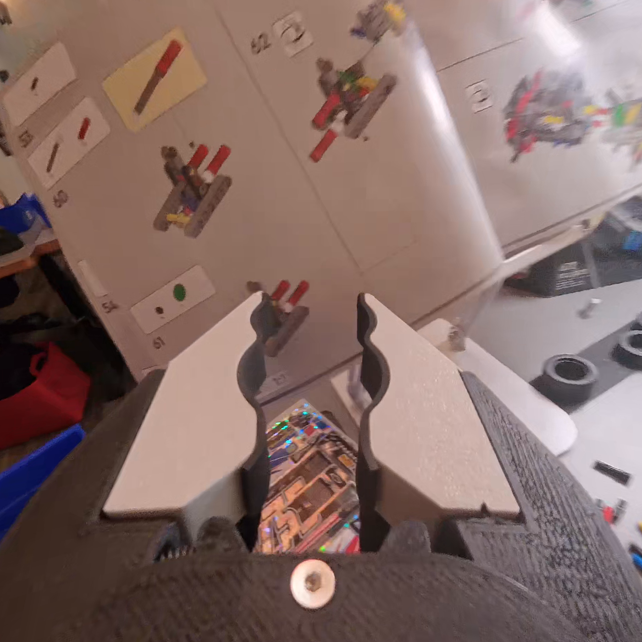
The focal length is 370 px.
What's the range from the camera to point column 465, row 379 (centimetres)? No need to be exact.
9 centimetres
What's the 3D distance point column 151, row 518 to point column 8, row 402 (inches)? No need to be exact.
69 inches
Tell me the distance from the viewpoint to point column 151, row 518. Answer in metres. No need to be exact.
0.06 metres
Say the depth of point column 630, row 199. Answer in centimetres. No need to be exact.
41 centimetres
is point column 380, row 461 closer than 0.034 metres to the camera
No
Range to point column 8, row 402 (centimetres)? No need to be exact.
136 centimetres
